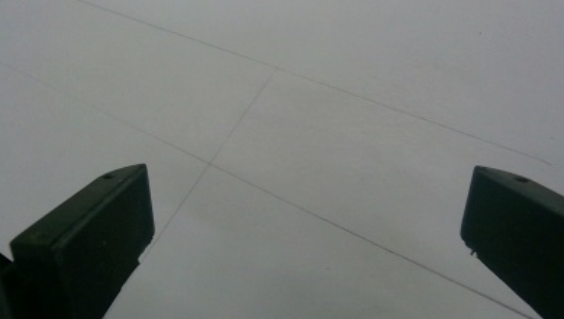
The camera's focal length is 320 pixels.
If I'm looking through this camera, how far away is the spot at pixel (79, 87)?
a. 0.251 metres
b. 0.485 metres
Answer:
a. 0.251 metres
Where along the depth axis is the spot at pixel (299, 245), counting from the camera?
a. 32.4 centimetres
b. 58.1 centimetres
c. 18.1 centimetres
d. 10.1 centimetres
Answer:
c. 18.1 centimetres
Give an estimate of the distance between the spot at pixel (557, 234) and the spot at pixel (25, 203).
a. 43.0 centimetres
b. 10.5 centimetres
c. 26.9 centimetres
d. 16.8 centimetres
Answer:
c. 26.9 centimetres
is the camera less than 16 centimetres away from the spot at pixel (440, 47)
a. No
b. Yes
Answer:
a. No
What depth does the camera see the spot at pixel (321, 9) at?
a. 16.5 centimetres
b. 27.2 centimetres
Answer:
b. 27.2 centimetres
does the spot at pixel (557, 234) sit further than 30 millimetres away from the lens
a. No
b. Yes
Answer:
b. Yes
